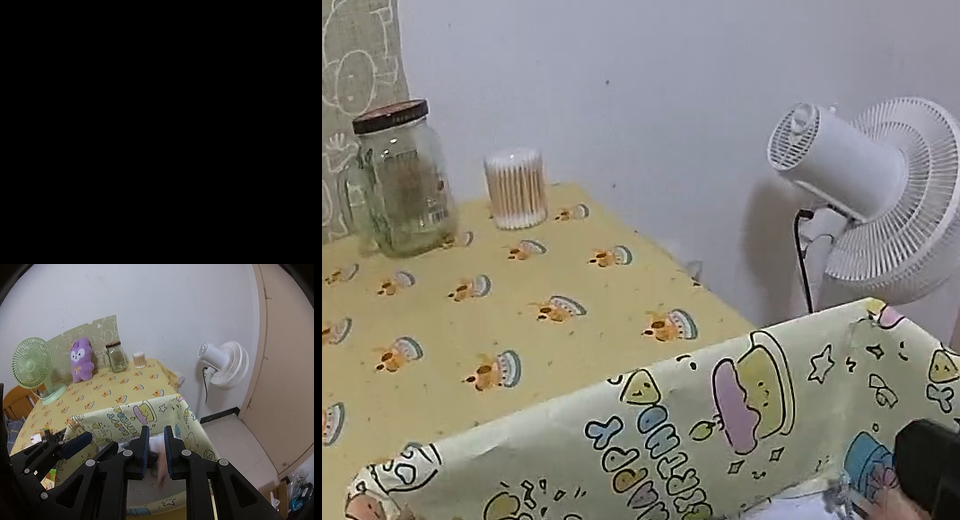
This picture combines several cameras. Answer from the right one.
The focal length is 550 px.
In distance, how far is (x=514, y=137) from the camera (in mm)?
619

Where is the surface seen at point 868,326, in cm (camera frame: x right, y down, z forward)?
(8.5, 2.2, 19.4)

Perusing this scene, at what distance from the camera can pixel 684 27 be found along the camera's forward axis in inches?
25.76

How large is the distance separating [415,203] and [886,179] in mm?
518

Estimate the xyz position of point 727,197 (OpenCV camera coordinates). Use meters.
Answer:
(0.121, -0.090, 0.783)

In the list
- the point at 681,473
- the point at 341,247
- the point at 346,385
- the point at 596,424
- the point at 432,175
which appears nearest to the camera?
the point at 596,424

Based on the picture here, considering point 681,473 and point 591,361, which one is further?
point 591,361

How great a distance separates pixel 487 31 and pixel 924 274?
556 mm

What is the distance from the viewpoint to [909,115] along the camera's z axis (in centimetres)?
65.4

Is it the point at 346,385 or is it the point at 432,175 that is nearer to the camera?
the point at 346,385

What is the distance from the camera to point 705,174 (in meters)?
0.751

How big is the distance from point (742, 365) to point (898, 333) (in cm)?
6.5

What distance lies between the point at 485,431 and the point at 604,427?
35 millimetres

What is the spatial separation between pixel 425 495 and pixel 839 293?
0.658 meters

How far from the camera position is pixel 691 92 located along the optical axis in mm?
695

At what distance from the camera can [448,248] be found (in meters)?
0.502

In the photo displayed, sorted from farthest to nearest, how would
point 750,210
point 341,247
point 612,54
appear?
point 750,210 > point 612,54 > point 341,247

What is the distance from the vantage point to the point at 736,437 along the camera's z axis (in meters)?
0.181

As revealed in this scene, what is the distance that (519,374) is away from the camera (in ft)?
1.062

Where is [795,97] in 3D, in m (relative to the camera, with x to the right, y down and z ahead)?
(0.218, -0.245, 0.764)

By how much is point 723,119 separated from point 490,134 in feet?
1.003

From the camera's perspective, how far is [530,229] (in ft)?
1.735

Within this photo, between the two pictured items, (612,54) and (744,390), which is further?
(612,54)
